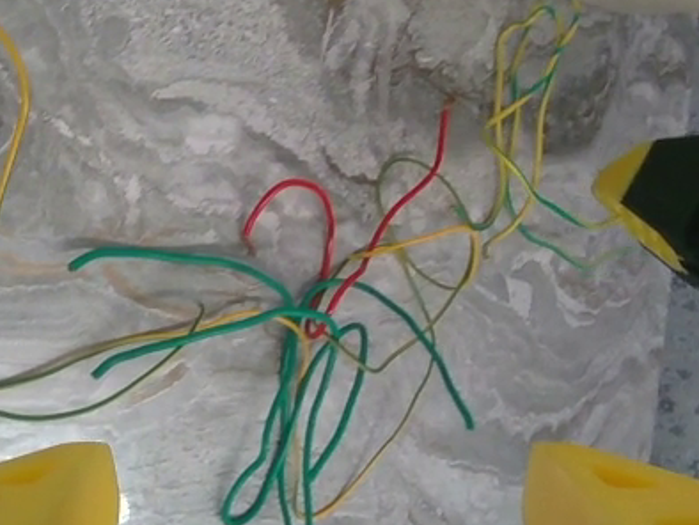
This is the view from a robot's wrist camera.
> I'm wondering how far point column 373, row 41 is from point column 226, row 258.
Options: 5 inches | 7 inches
5 inches
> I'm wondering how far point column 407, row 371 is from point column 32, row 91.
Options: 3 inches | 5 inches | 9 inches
9 inches
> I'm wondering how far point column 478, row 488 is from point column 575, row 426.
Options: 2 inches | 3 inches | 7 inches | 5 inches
5 inches
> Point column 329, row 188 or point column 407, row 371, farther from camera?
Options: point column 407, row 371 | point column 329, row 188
point column 407, row 371
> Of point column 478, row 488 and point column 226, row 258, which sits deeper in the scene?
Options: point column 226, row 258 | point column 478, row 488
point column 478, row 488
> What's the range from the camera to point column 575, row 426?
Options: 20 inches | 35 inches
20 inches
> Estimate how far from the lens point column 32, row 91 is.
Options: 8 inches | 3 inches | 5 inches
8 inches
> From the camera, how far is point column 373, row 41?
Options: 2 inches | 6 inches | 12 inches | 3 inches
12 inches
